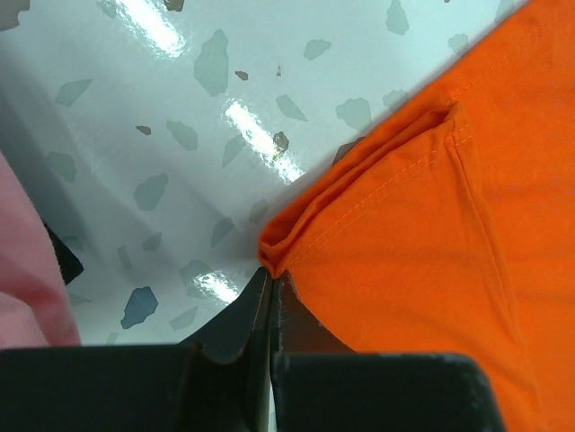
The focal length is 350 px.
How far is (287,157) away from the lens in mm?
149

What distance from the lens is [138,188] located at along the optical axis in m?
0.135

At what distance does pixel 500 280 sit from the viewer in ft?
0.657

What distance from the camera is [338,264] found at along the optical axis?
168 mm

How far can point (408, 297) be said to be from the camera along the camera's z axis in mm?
186

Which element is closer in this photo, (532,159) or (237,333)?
(237,333)

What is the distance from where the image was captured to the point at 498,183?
18.4cm

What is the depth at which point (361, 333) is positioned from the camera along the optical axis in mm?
185

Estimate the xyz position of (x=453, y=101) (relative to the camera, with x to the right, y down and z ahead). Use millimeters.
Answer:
(74, -54, 161)

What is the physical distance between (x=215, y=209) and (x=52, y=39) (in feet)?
0.258

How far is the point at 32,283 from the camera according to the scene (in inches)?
3.77

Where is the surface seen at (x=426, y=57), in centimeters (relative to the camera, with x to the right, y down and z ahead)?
(5.9, -7.1, 15.3)

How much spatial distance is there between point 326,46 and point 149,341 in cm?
14.8

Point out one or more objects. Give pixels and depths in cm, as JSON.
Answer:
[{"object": "orange shirt", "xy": [432, 215], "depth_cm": 17.4}]

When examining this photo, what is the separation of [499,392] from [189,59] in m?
0.273

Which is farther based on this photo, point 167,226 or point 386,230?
point 386,230

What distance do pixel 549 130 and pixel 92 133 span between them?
0.217 meters

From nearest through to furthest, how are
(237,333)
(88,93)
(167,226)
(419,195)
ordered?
(237,333) → (88,93) → (167,226) → (419,195)
